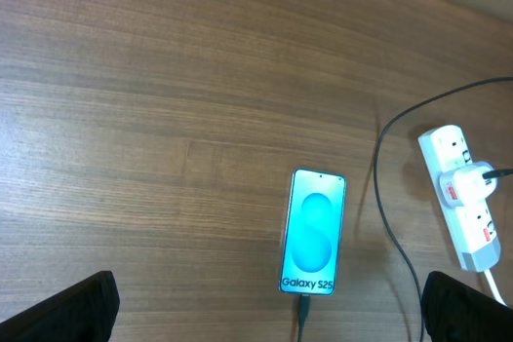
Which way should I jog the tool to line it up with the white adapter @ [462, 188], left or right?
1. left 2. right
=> 2
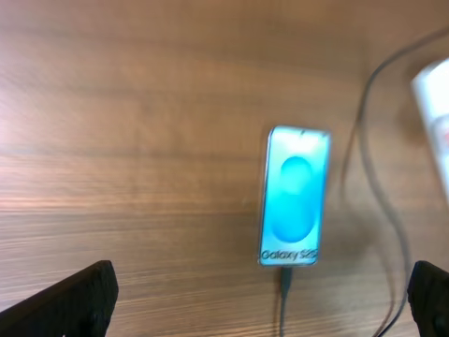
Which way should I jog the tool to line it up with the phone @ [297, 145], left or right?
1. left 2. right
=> 2
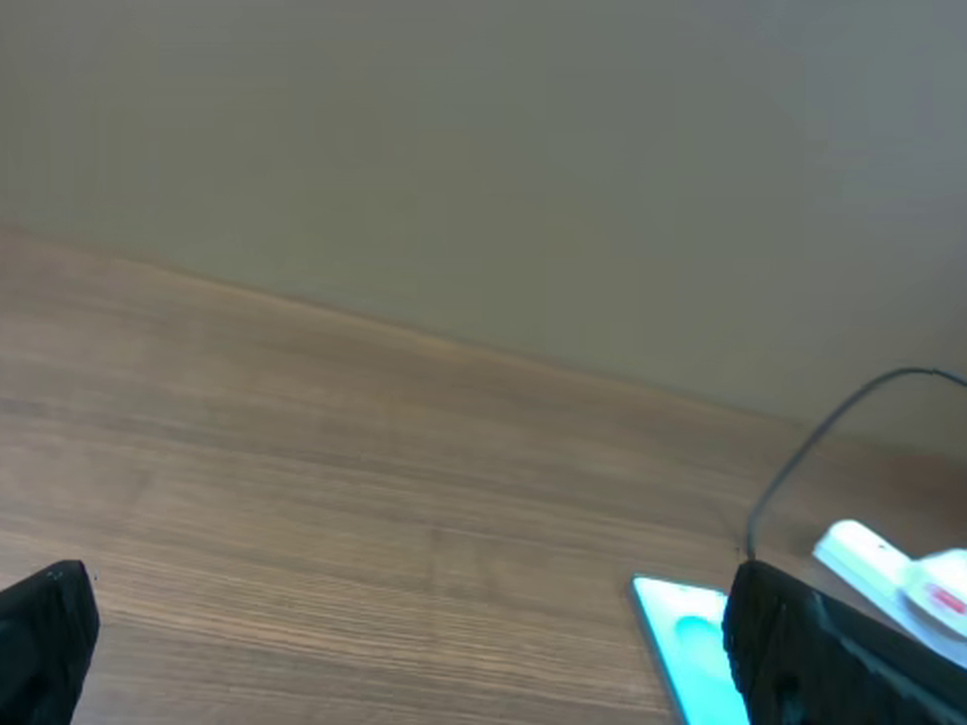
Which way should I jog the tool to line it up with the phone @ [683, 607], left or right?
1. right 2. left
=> 1
